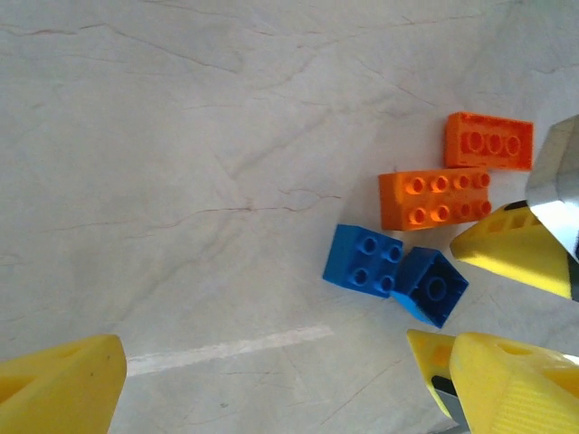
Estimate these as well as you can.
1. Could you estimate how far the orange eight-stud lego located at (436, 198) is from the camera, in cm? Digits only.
19.4
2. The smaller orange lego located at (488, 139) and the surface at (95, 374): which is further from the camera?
smaller orange lego located at (488, 139)
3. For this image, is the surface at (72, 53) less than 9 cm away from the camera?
no
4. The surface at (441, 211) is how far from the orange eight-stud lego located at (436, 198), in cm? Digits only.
0.8
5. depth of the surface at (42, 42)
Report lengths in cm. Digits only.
14.5
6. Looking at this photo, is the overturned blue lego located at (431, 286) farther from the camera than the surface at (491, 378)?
yes
